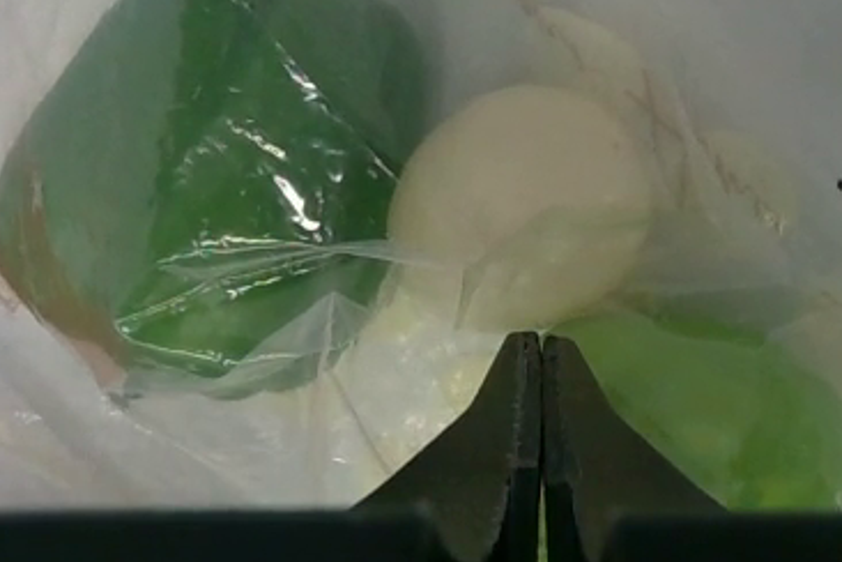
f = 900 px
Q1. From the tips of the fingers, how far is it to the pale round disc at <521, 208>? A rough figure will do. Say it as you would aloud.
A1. two inches

